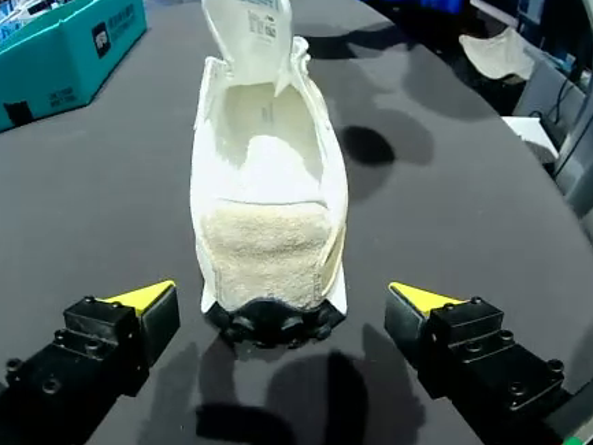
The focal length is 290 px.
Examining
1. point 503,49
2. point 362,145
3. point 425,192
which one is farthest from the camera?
point 503,49

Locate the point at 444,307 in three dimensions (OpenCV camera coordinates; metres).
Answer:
(0.045, 0.027, 0.079)

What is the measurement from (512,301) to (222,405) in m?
0.225

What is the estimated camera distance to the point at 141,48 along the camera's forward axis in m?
0.443

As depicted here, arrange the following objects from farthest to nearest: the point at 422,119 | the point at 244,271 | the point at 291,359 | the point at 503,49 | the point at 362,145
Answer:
the point at 503,49 → the point at 422,119 → the point at 362,145 → the point at 291,359 → the point at 244,271

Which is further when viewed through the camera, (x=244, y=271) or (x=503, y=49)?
(x=503, y=49)

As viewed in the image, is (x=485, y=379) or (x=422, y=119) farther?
(x=422, y=119)

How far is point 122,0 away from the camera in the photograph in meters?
0.362

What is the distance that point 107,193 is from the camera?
23.6cm

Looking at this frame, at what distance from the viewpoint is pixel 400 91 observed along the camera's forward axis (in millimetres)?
346

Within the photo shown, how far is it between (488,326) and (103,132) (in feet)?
1.287

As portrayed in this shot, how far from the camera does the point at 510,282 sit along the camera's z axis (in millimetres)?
191

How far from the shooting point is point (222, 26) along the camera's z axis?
0.509 ft

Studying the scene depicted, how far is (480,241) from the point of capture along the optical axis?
0.214 m

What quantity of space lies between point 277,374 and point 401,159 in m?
0.221

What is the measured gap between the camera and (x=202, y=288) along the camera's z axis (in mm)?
193

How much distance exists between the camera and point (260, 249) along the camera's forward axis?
0.362ft

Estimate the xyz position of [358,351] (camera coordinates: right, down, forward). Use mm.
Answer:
(39, 84, 171)

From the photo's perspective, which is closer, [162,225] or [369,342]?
[369,342]

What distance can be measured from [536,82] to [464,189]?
3.306ft

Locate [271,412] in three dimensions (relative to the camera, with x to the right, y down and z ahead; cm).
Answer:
(-1.5, 11.7, 14.9)

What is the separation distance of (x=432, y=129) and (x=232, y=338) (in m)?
0.296

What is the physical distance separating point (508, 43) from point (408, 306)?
2.182 m
